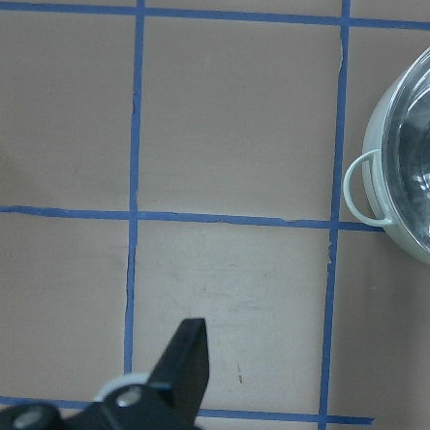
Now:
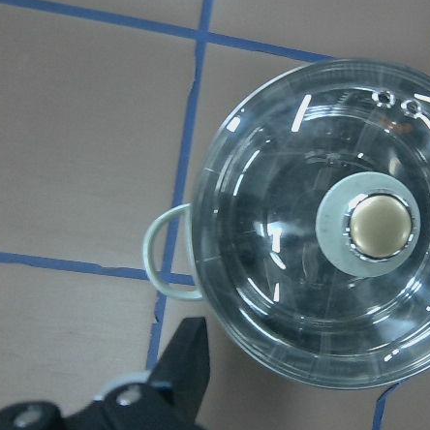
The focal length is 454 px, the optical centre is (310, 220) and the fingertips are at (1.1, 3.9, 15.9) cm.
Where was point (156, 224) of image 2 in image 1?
[351, 169]
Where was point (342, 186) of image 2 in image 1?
out of view
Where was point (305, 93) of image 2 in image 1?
out of view
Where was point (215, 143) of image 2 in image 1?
[396, 99]
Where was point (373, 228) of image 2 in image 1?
out of view
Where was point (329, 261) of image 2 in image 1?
out of view
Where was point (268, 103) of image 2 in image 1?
out of view
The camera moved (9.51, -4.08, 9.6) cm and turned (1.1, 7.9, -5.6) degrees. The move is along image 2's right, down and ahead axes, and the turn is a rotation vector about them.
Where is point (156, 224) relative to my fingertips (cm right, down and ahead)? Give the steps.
Match in image 1: (351, 169)
Lens distortion: small
With the camera's turn undone = (351, 169) rotated by (-1.1, -7.9, 5.6) degrees = (293, 179)
Parallax in x = 293 - 156 = 137 px
Pixels from centre = 293 - 310 = -17 px
Depth = (focal length * move right - pixels from centre * move ahead) / parallax = (454 * 9.51 - (-17) * 9.6) / 137 = (4317.54 - (-163.2)) / 137 = 4480.74 / 137 = 32.7 cm
Right of the camera = (x - centre x) * depth / focal length = (156 - 310) * 32.7 / 454 = -11.1 cm
Down from the camera = (y - centre y) * depth / focal length = (224 - 220) * 32.7 / 454 = 0.3 cm
From the fingertips = (right, down, depth) - fingertips = (-11.1, 0.3, 32.7) - (1.1, 3.9, 15.9) = (-12.2, -3.6, 16.8) cm
Between the fingers? no
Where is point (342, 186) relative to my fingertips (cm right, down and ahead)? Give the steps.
Match in image 1: out of view, so can't triangulate
Depth by eye ≈ 28.9 cm
Right of the camera = (x - centre x) * depth / focal length = (342 - 310) * 28.9 / 454 = 2.0 cm
Down from the camera = (y - centre y) * depth / focal length = (186 - 220) * 28.9 / 454 = -2.2 cm
From the fingertips = (right, down, depth) - fingertips = (2.0, -2.2, 28.9) - (1.1, 3.9, 15.9) = (0.9, -6.1, 13.0) cm
Between the fingers? no
